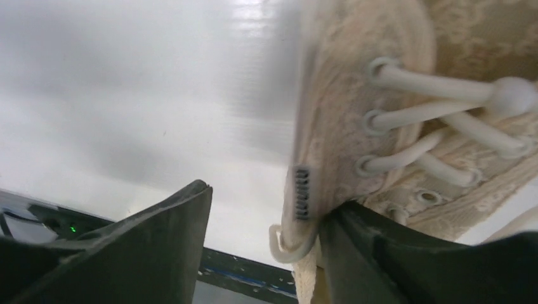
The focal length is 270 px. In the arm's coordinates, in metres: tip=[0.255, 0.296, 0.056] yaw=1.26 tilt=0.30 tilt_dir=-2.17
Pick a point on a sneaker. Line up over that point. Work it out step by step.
Sneaker: at (415, 139)
Going straight down, the gripper lands at: (280, 137)
Offset right in the image: about 0.057 m
Offset up in the image: about 0.057 m
Image right, in the arm's axes = (cos(yaw), sin(yaw)) = (cos(1.26), sin(1.26)) = (0.306, 0.952)
Image up, in the arm's axes = (-sin(yaw), cos(yaw)) = (-0.952, 0.306)
Move = offset right * image right + offset up * image up = 0.057 * (0.306, 0.952) + 0.057 * (-0.952, 0.306) = (-0.037, 0.072) m
New position = tip + move = (0.255, 0.296) + (-0.037, 0.072) = (0.218, 0.368) m
Distance to move = sqrt((-0.037)^2 + 0.072^2) = 0.081 m
Already lined up (within 0.02 m)? 0.081 >= 0.02, so no
